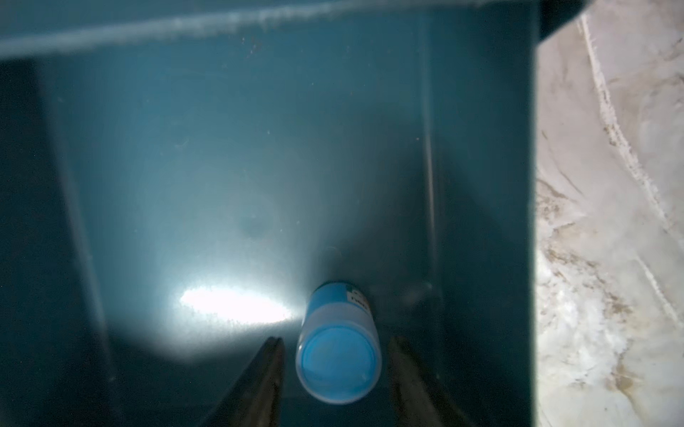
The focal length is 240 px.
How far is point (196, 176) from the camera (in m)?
0.115
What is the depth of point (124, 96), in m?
0.109
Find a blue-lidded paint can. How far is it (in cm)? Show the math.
Position in the image: (338, 360)
Edge pixels: (298, 343), (379, 343)
Apparent size = 379 − 298 = 81 px
Physical size ≈ 3.1 cm
Distance from the camera = focal length × physical size ÷ apparent size = 240 × 3.1 ÷ 81 = 9.2 cm
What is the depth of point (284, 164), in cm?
11.5
